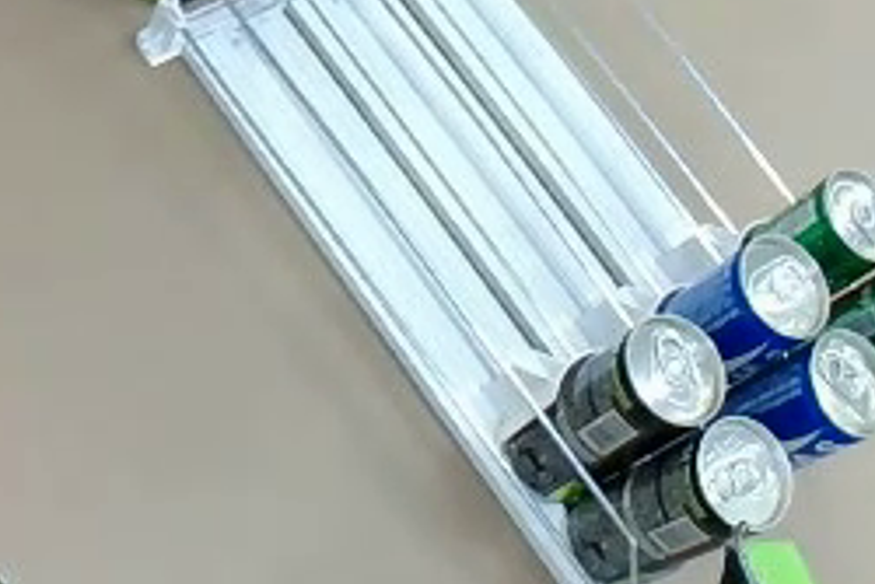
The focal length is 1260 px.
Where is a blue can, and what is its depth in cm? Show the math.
Pixel: (761, 302)
Opposite edges: (726, 267), (787, 352)
Apparent size = √((787 − 726)² + (352 − 267)²) = 105 px
Physical size ≈ 4.8 cm
Distance from the camera = focal length × physical size / apparent size = 1260 × 4.8 / 105 = 57.6 cm
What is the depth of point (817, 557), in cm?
67.1
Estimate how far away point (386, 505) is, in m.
0.601
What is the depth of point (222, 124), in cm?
65.7
